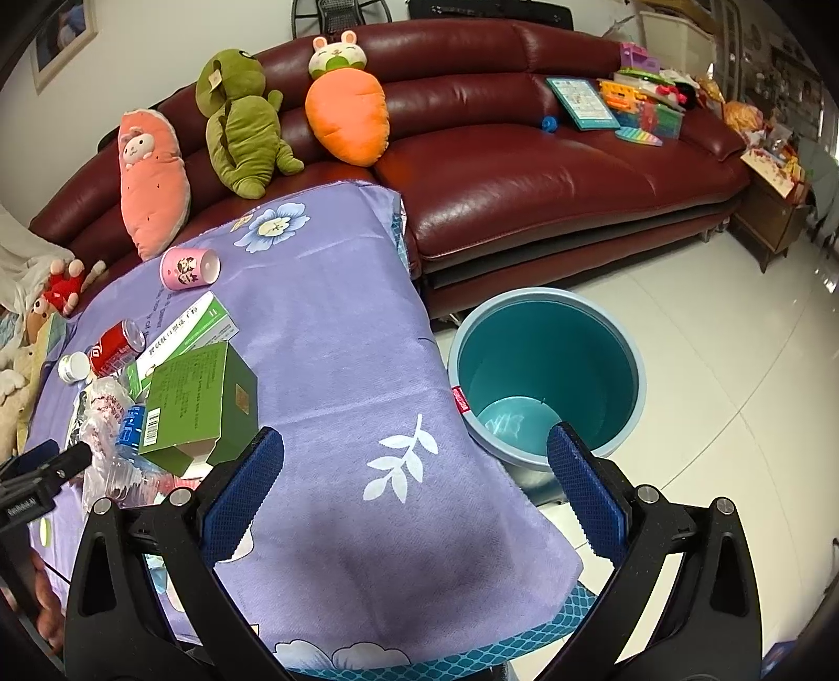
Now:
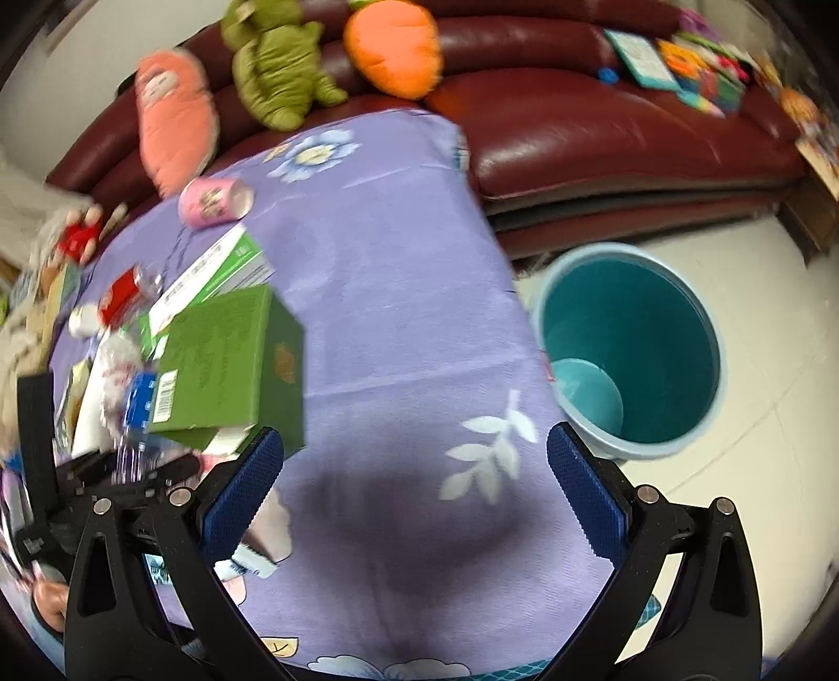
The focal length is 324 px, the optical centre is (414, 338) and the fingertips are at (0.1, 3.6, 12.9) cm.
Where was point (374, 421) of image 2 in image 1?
[314, 442]
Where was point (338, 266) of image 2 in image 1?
[290, 325]
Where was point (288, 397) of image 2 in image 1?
[246, 424]
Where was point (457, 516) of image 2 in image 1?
[379, 512]
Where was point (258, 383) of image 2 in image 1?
[223, 411]
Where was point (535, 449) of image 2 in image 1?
[437, 458]
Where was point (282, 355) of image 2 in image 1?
[240, 392]
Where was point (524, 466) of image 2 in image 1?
[428, 472]
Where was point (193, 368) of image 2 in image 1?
[175, 403]
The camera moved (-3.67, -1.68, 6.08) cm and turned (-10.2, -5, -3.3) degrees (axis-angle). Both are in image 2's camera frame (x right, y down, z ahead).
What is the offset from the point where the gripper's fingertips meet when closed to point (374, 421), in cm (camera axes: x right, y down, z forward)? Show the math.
In image 1: (314, 442)
Lens distortion: too large to triangulate
Depth: about 20.0 cm
Right of the camera: about -2.5 cm
Down from the camera: about 5.3 cm
Offset = (right, down, depth) - fingertips = (-2.5, 5.3, 20.0) - (0.1, 3.6, 12.9) = (-2.6, 1.7, 7.1) cm
If I closed now, would that point be between the fingertips? no
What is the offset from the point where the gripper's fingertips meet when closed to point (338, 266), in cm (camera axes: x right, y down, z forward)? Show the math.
In image 1: (290, 325)
Lens distortion: too large to triangulate
Depth: about 27.1 cm
Right of the camera: about -6.6 cm
Down from the camera: about -6.2 cm
Offset = (right, down, depth) - fingertips = (-6.6, -6.2, 27.1) - (0.1, 3.6, 12.9) = (-6.7, -9.8, 14.2) cm
If I closed now, would that point be between the fingertips? no
